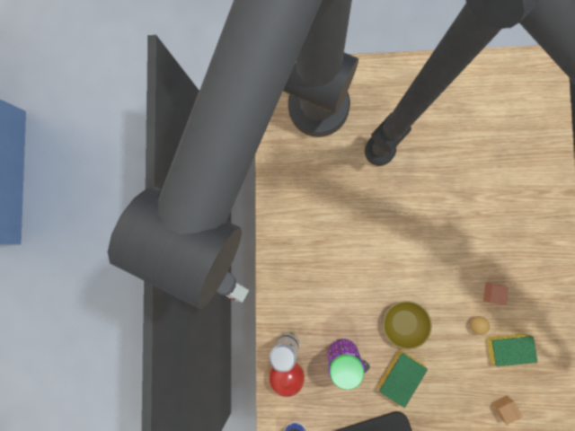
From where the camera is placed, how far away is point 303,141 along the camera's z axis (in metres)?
0.990

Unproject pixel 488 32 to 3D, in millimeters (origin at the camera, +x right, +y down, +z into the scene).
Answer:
(177, -161, 371)

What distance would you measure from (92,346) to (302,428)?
1.100 m

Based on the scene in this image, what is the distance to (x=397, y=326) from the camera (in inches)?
36.88

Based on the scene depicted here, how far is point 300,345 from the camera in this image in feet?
3.132

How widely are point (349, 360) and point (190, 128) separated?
55.9 centimetres

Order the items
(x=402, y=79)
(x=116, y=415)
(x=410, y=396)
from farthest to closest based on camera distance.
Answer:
(x=116, y=415) > (x=402, y=79) > (x=410, y=396)

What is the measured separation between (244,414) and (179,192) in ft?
4.537

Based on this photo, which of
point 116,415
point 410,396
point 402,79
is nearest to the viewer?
point 410,396

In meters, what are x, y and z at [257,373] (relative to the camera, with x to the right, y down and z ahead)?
(-0.069, 0.361, 0.957)

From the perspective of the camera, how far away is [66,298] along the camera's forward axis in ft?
5.534

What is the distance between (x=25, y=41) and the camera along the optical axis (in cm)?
178.6

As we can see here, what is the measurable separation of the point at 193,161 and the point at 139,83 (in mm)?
1465

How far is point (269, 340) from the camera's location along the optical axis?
0.961 metres

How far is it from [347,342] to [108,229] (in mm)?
1181

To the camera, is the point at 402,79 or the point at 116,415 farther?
the point at 116,415

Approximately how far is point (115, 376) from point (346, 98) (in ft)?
4.568

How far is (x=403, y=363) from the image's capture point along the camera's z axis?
89.7 cm

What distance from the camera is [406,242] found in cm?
95.3

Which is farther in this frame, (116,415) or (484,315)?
(116,415)

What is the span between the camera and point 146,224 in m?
0.466

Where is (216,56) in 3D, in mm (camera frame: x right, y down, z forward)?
(-72, -163, 429)

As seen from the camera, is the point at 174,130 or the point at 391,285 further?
the point at 174,130
